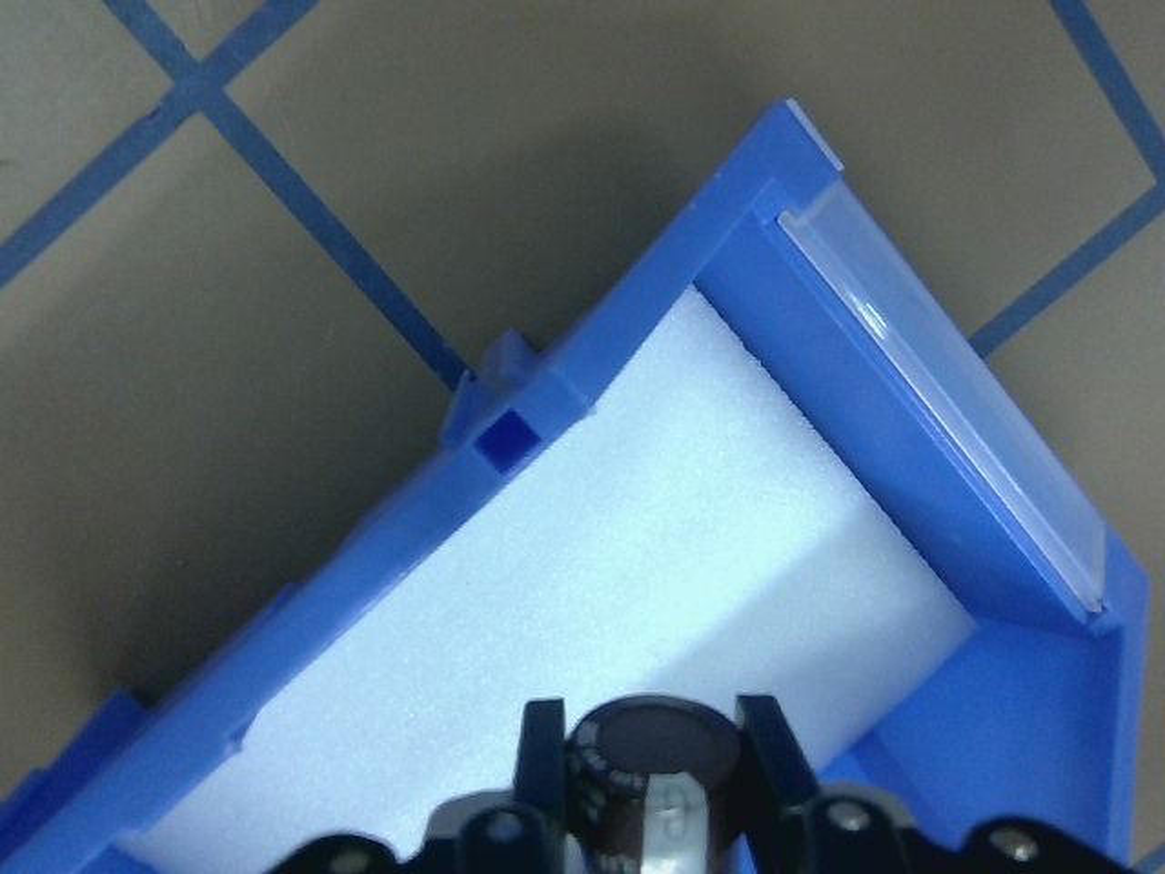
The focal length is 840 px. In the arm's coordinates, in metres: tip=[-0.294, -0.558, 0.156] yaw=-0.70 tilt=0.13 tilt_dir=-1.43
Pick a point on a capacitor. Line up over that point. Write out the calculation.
Capacitor: pixel (652, 760)
Spot straight below the gripper: (583, 533)
Gap right in the picture ≈ -0.004 m
Gap up in the picture ≈ 0.014 m (as if seen from straight overhead; perspective puts the point's pixel below the landing spot)
Picture right, in the arm's axes = (cos(yaw), sin(yaw)) = (cos(-0.70), sin(-0.70)) = (0.765, -0.644)
Picture up, in the arm's axes = (-sin(yaw), cos(yaw)) = (0.644, 0.765)
Move = gap right × picture right + gap up × picture up = -0.004 × (0.765, -0.644) + 0.014 × (0.644, 0.765) = (0.006, 0.013) m
Target = tip + move = (-0.294, -0.558) + (0.006, 0.013) = (-0.288, -0.545) m
Distance to move = √(0.006² + 0.013²) = 0.014 m
Lined up before moving (within 0.02 m)? 0.014 < 0.02, so yes
